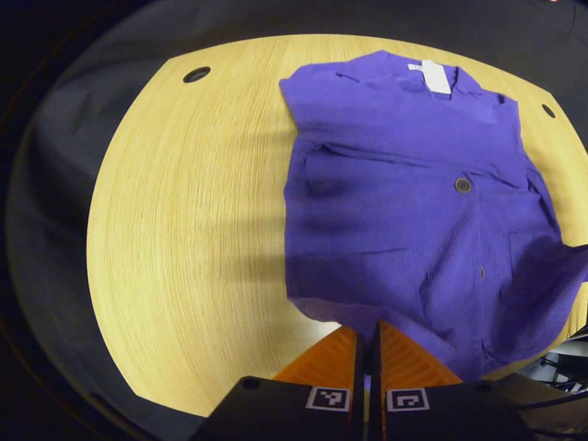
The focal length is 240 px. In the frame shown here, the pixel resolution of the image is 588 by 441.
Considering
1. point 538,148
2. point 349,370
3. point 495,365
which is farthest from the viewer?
point 538,148

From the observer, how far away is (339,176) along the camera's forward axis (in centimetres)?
27.3

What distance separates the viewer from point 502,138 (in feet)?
0.851

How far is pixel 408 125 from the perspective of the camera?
28.6 cm

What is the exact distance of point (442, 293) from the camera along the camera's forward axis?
218mm

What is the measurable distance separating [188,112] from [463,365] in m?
0.571

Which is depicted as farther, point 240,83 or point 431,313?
point 240,83

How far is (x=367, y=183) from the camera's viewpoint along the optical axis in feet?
0.877

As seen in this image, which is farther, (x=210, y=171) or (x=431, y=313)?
(x=210, y=171)

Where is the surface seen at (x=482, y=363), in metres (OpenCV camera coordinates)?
(0.220, 0.212, 0.176)

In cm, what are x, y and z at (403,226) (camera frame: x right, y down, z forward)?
(12.4, 0.7, 25.0)

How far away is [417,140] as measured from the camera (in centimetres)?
27.4

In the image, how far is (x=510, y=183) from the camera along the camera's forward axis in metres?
0.238

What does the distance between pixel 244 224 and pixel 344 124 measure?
0.629 feet

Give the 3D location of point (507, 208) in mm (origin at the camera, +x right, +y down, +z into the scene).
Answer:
(291, -24, 232)

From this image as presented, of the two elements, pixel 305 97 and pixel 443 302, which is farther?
pixel 305 97

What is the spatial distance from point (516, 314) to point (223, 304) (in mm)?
369

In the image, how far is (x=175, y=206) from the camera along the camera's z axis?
290 millimetres

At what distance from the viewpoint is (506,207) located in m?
0.233

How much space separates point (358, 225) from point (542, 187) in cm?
33.0

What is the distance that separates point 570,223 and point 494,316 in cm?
31.4

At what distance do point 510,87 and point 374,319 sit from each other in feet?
2.301

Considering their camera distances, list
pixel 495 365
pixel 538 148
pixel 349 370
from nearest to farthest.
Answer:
pixel 349 370
pixel 495 365
pixel 538 148
